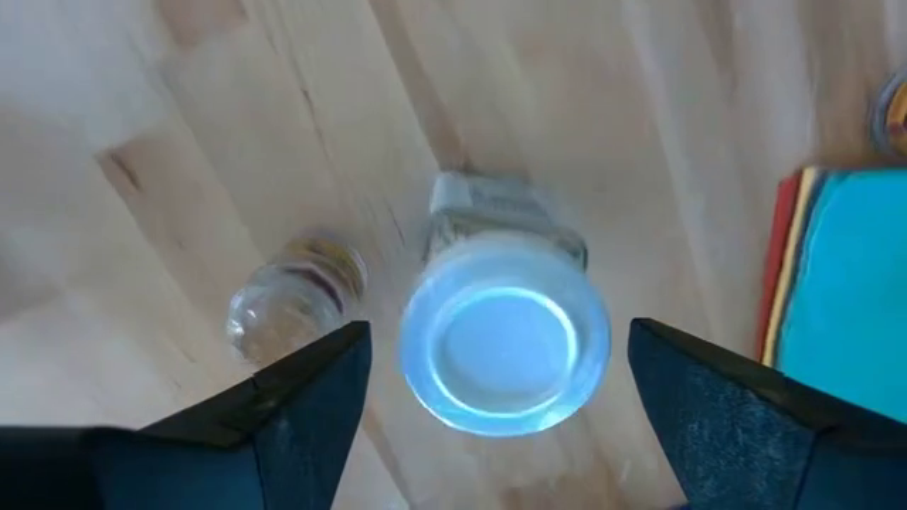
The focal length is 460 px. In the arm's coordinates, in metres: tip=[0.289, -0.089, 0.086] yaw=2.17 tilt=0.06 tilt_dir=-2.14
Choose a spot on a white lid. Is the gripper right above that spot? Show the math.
White lid: at (505, 327)
Going straight down, the gripper lands at: (498, 338)
Error right in the picture: about 0.001 m
Error up in the picture: about 0.008 m
Picture right, in the arm's axes = (cos(yaw), sin(yaw)) = (cos(2.17), sin(2.17)) = (-0.564, 0.826)
Picture up, in the arm's axes = (-sin(yaw), cos(yaw)) = (-0.826, -0.564)
Move = error right * picture right + error up * picture up = 0.001 * (-0.564, 0.826) + 0.008 * (-0.826, -0.564) = (-0.007, -0.004) m
Goal = tip + move = (0.289, -0.089) + (-0.007, -0.004) = (0.282, -0.093) m
Length of the move = sqrt((-0.007)^2 + (-0.004)^2) = 0.008 m
Lined up (within 0.02 m)? 0.008 < 0.02, so yes
